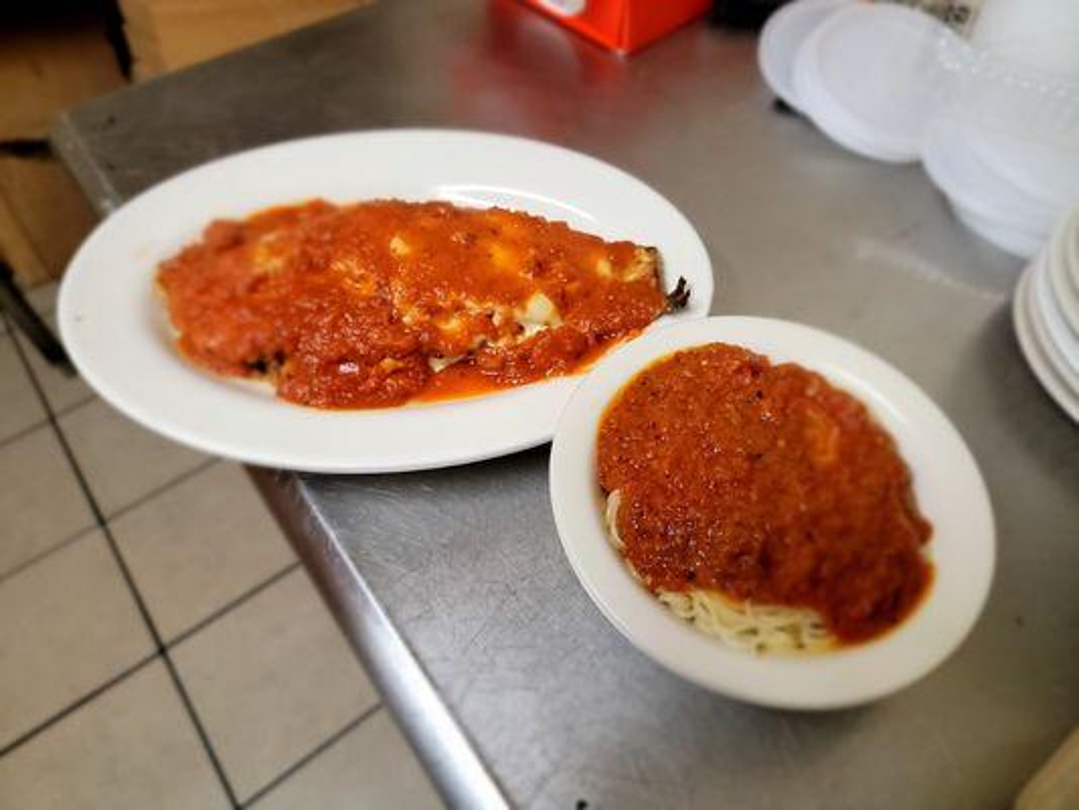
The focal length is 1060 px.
am i right that the eggplant parmesan at column 405, row 298 is further from camera than the white round bowl
Yes or no?
Yes
distance from the white round bowl at column 814, row 671 to the eggplant parmesan at column 405, row 298? Roughly is fine.
10 in
Is point column 1017, row 244 further away from the camera than point column 575, row 63? Yes or no?
No
How far is point column 416, row 292 from where the picture was taken? Roughly is fine.
20 in
From point column 393, row 440, how far is point column 575, row 63? Roughly is fine.
14 in
From this vantage point, how far off is point column 393, row 440? Roughly is fine.
18 in
Using depth, how far is point column 1017, row 244 from point column 416, row 292? Roughly is fine.
13 in
